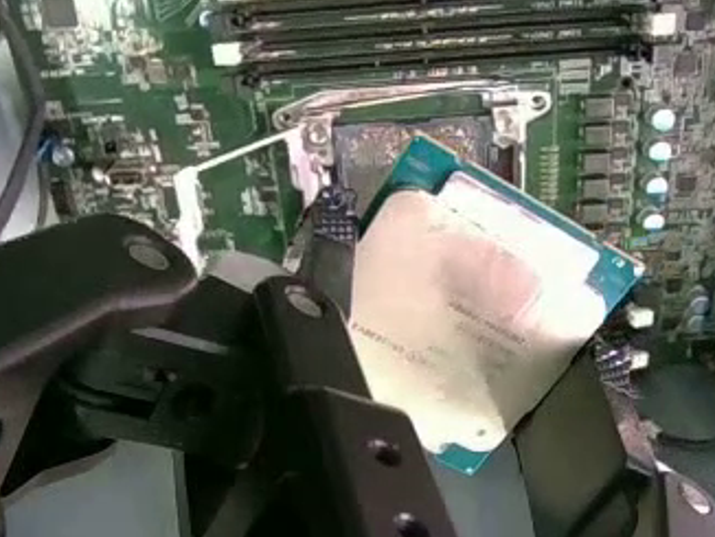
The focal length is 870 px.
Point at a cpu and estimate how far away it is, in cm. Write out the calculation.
Pixel: (479, 307)
Endpoints: (355, 247), (560, 374)
Size in the image = sqrt((560 - 355)^2 + (374 - 247)^2) = 241 px
Physical size ≈ 4.0 cm
Depth = focal length * physical size / size in the image = 870 * 4.0 / 241 = 14.4 cm
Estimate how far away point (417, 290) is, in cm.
14.2
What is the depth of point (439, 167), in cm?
13.4
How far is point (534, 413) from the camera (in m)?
0.15
